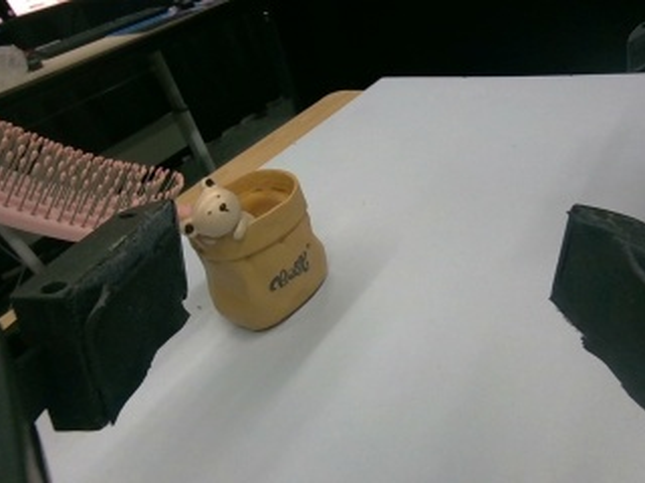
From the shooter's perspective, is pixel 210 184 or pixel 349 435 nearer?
pixel 349 435

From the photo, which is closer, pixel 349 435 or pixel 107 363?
pixel 107 363

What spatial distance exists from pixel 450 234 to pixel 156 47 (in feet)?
3.614

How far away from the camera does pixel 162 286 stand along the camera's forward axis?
0.090m

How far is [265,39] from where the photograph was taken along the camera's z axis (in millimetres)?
2403

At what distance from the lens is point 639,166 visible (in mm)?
320

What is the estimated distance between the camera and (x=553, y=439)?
0.620 feet

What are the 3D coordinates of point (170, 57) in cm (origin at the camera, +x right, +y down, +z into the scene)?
(-71.5, -86.9, 208.2)

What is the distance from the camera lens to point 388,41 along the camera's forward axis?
4.213 ft

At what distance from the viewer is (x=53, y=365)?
0.068 metres

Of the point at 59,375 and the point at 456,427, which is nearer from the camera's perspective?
the point at 59,375

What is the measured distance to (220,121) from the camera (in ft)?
7.849

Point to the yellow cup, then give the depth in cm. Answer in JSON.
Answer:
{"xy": [265, 250], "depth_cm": 26.2}

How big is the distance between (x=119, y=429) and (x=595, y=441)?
25.0 centimetres

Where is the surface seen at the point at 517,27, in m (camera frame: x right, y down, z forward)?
(0.422, -0.465, 0.927)

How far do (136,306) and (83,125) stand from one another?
186.7 centimetres

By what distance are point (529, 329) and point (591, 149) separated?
0.204 meters

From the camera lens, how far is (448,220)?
1.093 feet
